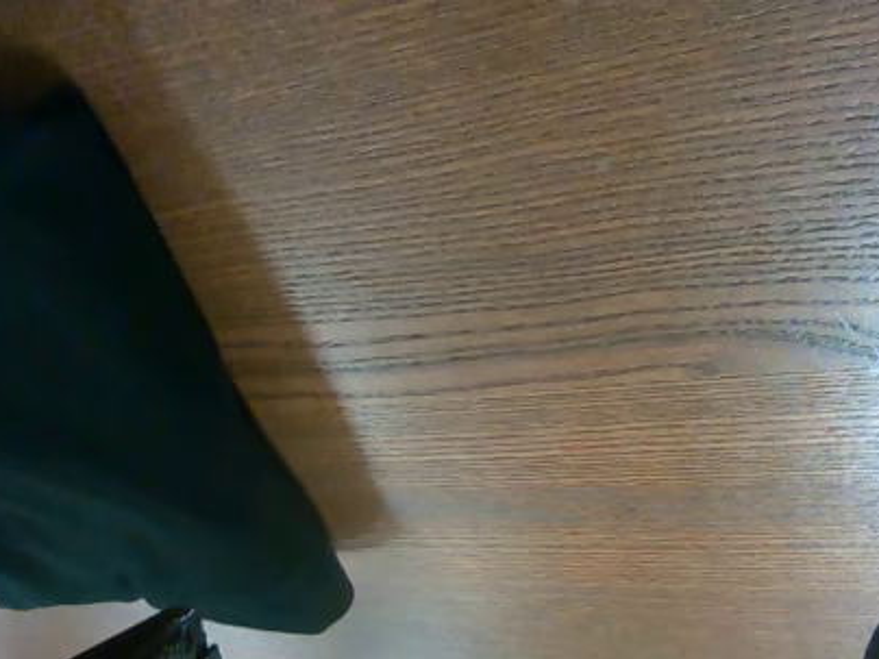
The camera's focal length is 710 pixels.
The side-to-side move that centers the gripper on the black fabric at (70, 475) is 149 mm left.
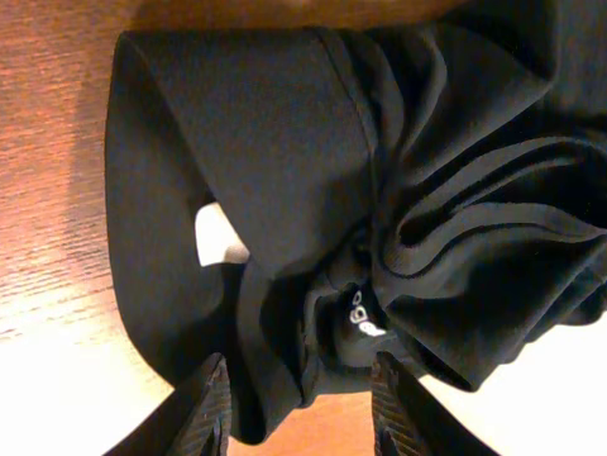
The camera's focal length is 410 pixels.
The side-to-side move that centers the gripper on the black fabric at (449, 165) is 57 mm right.
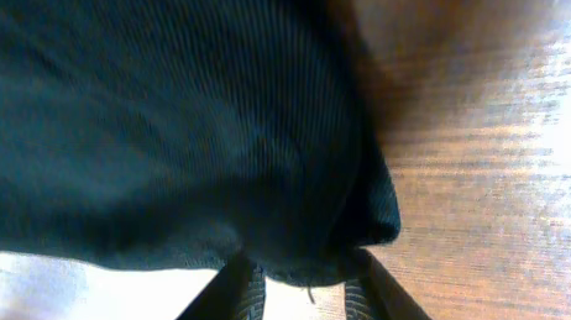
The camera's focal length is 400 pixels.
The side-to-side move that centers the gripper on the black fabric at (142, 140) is 37 mm left.
